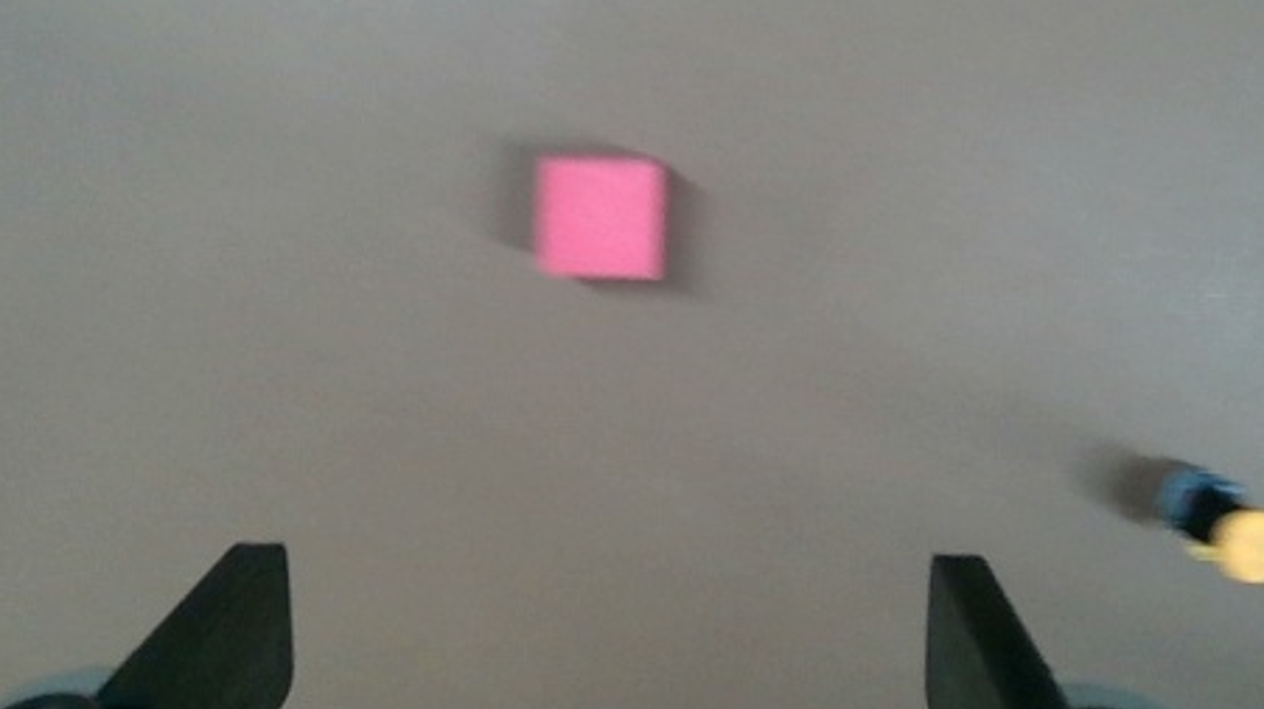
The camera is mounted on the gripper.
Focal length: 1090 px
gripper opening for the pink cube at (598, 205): 2.6 inches
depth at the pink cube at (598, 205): 22.3 inches
